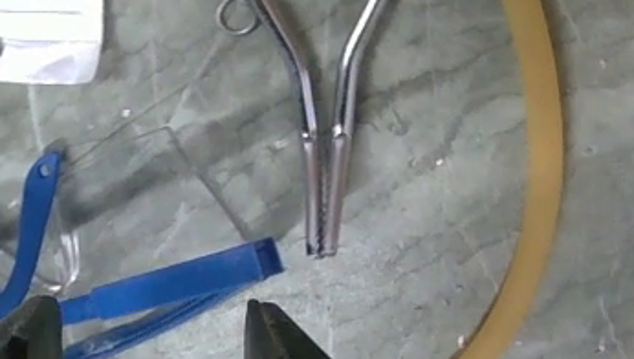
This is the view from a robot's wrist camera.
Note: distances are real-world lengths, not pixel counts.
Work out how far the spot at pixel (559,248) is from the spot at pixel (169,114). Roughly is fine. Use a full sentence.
The spot at pixel (559,248) and the spot at pixel (169,114) are 10cm apart.
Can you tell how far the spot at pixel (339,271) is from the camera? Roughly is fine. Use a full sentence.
In camera coordinates, the spot at pixel (339,271) has a depth of 20cm.
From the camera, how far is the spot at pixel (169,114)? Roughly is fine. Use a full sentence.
The camera depth at the spot at pixel (169,114) is 20cm.
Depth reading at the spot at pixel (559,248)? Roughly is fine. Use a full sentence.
The spot at pixel (559,248) appears at a camera distance of 20cm.
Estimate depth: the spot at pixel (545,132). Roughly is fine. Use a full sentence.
The estimated depth of the spot at pixel (545,132) from the camera is 19cm.
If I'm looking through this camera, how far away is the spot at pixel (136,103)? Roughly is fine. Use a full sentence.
From the lens, the spot at pixel (136,103) is about 20cm away.
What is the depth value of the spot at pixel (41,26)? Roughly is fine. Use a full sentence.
Along the camera's viewing axis, the spot at pixel (41,26) is 19cm out.
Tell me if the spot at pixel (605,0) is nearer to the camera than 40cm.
Yes
